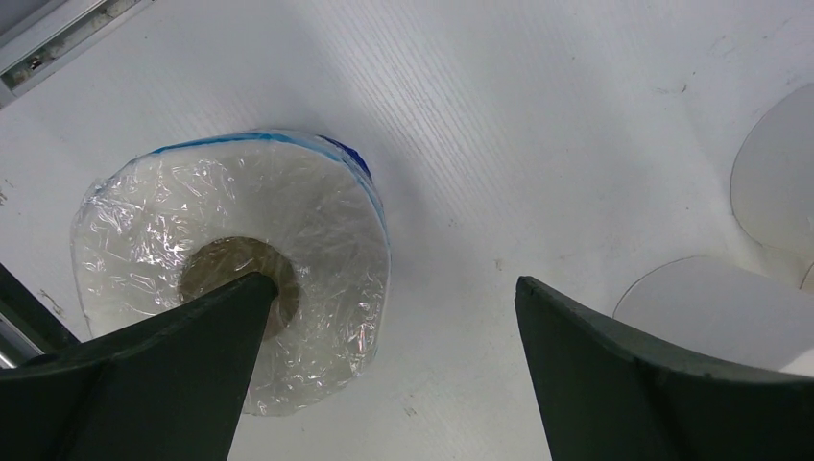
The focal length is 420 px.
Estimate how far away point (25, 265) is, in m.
0.24
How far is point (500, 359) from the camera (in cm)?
28.6
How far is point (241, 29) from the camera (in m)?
0.22
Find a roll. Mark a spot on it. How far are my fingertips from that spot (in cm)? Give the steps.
Where the fingertips would meet: at (390, 283), depth ≈ 14.9 cm
Roll: at (229, 206), depth ≈ 13.3 cm
Forward = object depth − fingertip depth = 13.3 − 14.9 = -1.6 cm
Right of the fingertips ≈ -5.1 cm
Down from the fingertips ≈ -2.6 cm
Distance = √(forward² + right² + down²) = √((-1.6)² + (-5.1)² + (-2.6)²) = 5.9 cm
